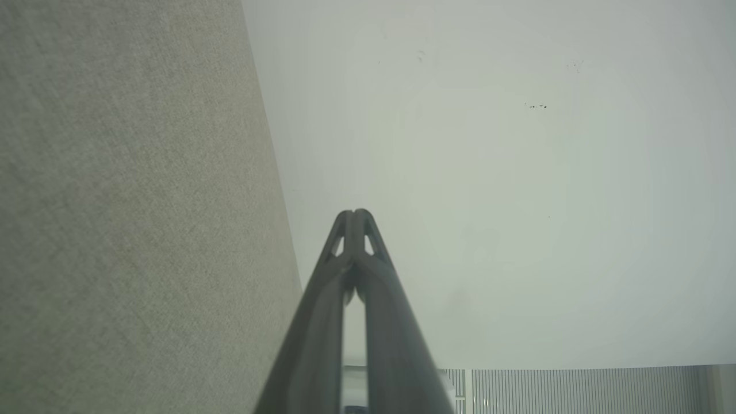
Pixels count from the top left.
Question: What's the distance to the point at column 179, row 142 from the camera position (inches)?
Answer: 7.3 inches.

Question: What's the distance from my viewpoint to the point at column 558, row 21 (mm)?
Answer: 483 millimeters.

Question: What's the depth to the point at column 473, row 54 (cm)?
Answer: 52.1 centimeters.

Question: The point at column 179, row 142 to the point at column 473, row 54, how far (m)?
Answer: 0.522 meters.

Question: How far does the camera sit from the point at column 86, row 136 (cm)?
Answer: 12.7 centimeters.

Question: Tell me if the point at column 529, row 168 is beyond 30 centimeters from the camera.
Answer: Yep.

